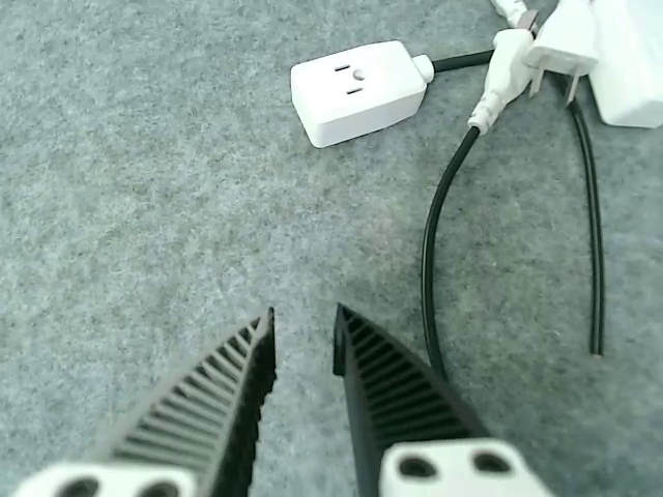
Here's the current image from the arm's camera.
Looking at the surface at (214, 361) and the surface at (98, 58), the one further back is the surface at (98, 58).
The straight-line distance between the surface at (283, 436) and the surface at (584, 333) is 0.110 meters.
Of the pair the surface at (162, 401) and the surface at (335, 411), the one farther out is the surface at (335, 411).
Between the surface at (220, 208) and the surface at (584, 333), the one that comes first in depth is the surface at (584, 333).
